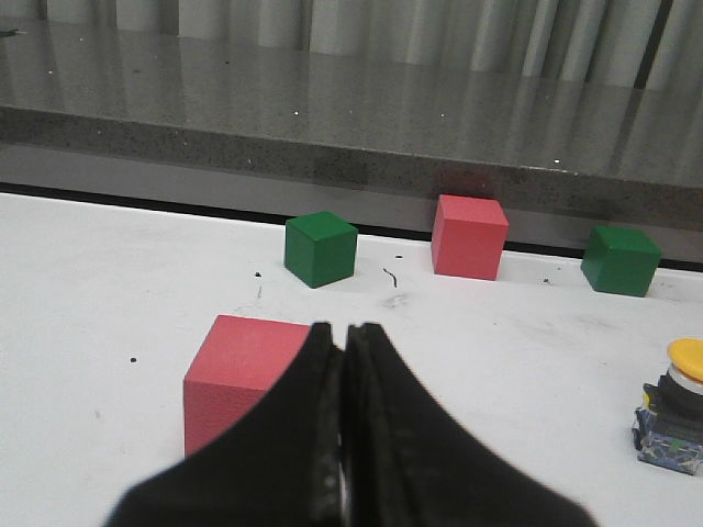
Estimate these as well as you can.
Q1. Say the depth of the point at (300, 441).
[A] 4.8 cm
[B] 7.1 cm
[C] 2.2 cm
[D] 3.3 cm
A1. B

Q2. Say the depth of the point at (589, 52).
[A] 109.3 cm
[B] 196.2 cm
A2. A

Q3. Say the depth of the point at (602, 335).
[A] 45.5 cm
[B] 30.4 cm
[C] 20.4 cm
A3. A

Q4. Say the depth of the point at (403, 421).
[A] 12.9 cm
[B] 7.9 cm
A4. B

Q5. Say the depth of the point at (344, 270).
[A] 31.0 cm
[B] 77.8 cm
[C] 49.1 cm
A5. C

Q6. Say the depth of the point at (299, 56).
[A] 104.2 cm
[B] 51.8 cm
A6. A

